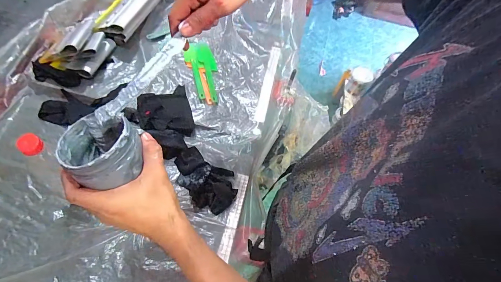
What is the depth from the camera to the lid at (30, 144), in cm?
41.7
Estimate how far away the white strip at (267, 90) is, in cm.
83.6
